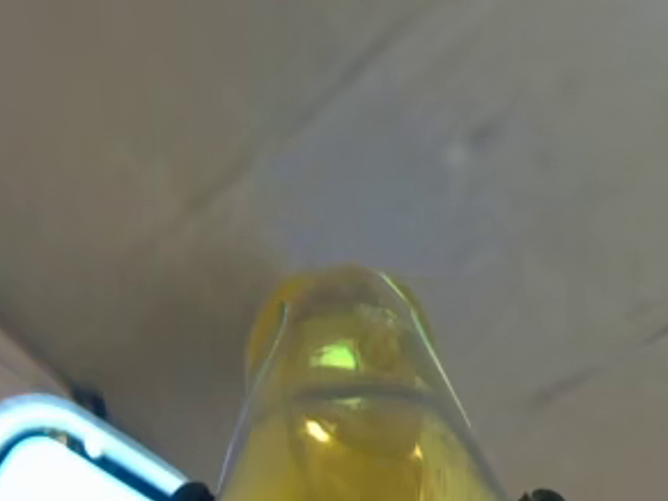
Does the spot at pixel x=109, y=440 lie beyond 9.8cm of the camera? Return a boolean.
True

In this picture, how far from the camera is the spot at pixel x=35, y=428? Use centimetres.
Around 22.7cm.

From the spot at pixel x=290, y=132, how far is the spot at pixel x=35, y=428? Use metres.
Around 0.133m.

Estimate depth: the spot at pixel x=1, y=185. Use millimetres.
Around 339mm.

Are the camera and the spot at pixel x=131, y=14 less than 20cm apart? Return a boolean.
False

